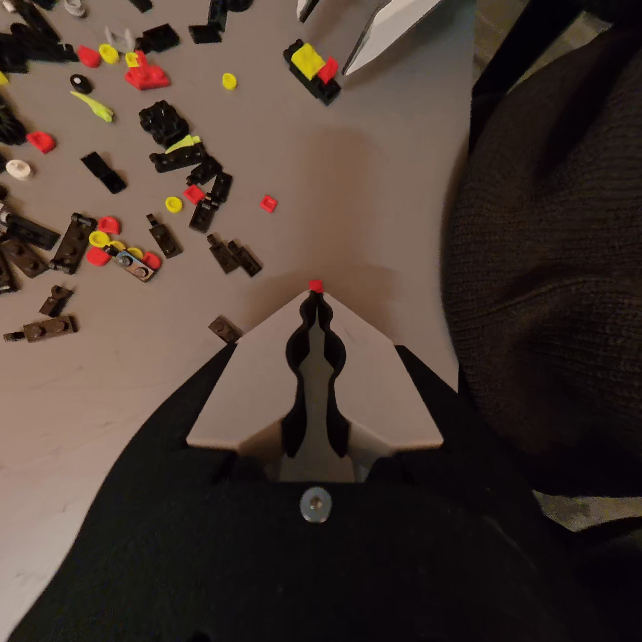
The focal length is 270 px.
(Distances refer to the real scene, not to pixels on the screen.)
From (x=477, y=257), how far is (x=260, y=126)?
16.4 cm

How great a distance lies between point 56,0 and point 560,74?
1.041ft

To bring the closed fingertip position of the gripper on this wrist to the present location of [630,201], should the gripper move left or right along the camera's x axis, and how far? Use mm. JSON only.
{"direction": "right", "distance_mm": 168}

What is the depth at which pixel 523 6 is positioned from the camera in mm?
1443

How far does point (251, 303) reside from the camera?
0.154 m

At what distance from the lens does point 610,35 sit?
7.85 inches

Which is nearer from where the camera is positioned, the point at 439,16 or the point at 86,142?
the point at 86,142

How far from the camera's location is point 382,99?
0.659 ft

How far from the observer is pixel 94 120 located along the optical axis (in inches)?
5.31

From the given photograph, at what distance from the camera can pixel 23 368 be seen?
4.62 inches

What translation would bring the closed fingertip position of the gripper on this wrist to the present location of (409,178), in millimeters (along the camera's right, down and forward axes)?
(66, -93, 51)

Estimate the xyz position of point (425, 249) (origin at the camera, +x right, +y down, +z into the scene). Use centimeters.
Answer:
(7.9, -5.4, 20.3)

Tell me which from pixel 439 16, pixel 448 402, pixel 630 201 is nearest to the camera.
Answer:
pixel 448 402

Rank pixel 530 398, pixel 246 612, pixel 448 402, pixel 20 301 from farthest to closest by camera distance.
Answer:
pixel 530 398, pixel 20 301, pixel 448 402, pixel 246 612

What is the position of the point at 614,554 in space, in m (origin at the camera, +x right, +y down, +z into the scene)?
(0.192, 0.152, 0.176)

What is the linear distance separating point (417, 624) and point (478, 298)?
182 mm

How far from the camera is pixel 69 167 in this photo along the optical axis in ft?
0.425

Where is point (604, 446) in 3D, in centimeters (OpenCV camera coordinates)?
(17.8, 7.9, 16.9)

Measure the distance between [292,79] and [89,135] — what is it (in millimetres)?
124

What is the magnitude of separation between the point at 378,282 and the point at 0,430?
0.202 meters

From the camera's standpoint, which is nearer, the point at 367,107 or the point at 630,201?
the point at 630,201

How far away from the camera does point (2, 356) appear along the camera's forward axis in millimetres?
115

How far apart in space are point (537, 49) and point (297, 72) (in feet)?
1.143

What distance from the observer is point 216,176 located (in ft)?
0.493

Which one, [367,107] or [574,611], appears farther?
[367,107]

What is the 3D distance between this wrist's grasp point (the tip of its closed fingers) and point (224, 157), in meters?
0.098

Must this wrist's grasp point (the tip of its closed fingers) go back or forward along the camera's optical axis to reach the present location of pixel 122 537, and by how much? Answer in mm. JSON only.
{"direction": "back", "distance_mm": 104}
